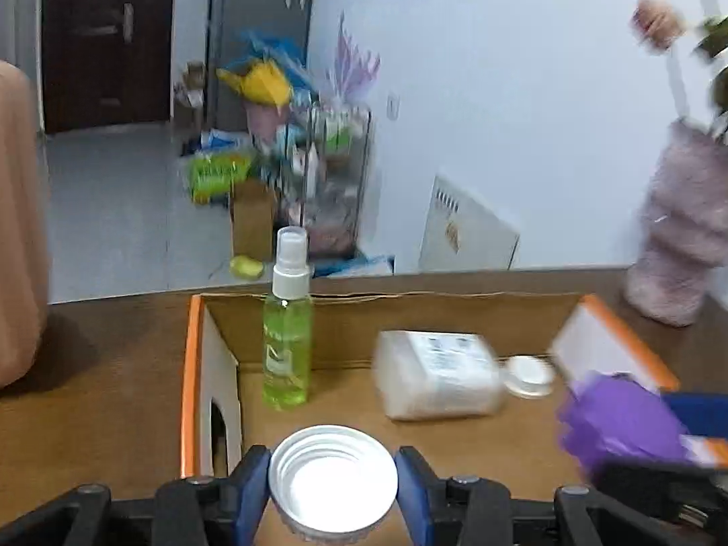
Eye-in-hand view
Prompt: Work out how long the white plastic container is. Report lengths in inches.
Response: 3.6

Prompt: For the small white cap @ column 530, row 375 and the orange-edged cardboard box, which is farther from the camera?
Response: small white cap

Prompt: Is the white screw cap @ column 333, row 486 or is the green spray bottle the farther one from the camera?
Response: green spray bottle

